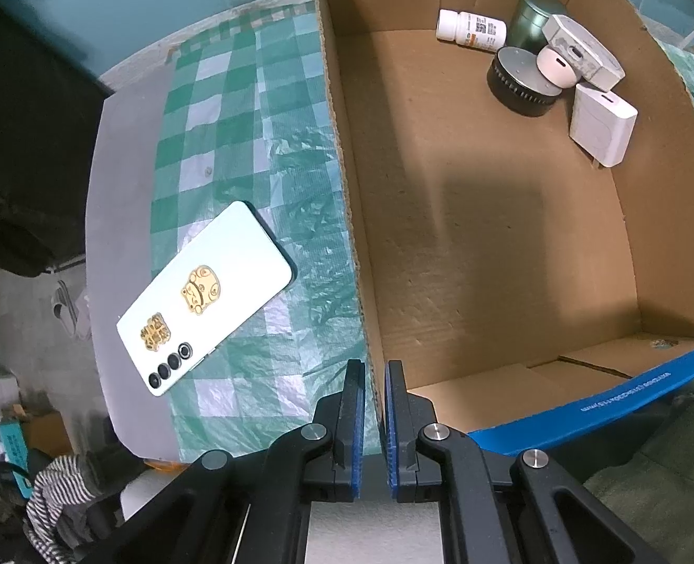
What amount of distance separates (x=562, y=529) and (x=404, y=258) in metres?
0.181

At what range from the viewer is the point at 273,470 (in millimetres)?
64

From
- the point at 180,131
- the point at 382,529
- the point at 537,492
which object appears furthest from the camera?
the point at 382,529

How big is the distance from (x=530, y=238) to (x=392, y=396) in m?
0.169

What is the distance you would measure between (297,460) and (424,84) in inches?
10.14

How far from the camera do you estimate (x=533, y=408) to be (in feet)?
0.395

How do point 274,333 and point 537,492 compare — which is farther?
point 274,333

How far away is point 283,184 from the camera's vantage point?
222 millimetres

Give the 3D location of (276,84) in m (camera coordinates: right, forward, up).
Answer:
(-0.062, 0.231, 0.166)

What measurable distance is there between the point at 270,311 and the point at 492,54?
0.285m

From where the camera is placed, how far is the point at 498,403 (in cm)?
13.7

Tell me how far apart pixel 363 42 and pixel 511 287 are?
0.774 ft

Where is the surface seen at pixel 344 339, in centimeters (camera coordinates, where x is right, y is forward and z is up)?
(-0.2, 21.1, -3.8)

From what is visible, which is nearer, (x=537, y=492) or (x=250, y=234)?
(x=537, y=492)

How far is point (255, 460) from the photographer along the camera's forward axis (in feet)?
0.242

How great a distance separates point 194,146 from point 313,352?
197 mm

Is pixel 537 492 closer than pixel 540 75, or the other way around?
pixel 537 492

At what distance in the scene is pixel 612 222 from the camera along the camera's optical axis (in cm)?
19.0

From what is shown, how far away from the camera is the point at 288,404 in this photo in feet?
0.692

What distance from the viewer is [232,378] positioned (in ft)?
0.710

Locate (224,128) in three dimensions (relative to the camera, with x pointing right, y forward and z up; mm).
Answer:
(-104, 233, 127)

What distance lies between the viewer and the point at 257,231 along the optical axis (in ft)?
0.715

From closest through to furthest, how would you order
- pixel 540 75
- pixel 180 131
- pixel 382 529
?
pixel 540 75 → pixel 180 131 → pixel 382 529
